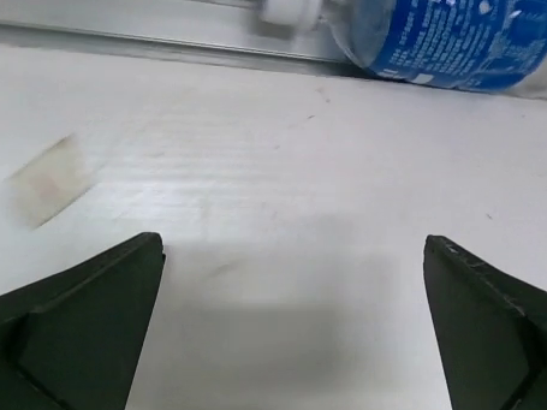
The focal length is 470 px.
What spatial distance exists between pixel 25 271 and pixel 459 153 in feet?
0.587

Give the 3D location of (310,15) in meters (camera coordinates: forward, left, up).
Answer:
(0.182, -0.015, 0.074)

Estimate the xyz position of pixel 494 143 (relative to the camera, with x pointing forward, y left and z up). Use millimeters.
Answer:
(209, -102, 28)

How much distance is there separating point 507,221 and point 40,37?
20.7 centimetres

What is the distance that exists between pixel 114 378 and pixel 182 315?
5.8cm

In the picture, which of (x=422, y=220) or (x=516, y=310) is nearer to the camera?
(x=516, y=310)

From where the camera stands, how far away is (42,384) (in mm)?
90

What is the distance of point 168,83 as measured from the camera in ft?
0.604

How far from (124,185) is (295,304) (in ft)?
0.259

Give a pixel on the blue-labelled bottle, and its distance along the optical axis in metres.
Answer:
(461, 5), 0.165 metres

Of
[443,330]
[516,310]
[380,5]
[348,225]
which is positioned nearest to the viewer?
[516,310]

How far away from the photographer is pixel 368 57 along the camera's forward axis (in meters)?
0.184

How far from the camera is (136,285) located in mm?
134

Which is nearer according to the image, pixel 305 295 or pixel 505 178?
pixel 305 295

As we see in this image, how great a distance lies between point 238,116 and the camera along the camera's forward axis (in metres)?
0.188

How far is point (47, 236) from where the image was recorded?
172 millimetres

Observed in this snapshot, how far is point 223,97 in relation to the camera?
188 millimetres

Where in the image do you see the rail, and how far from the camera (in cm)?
[112, 7], 18.2 cm

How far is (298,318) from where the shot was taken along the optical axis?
0.186 m
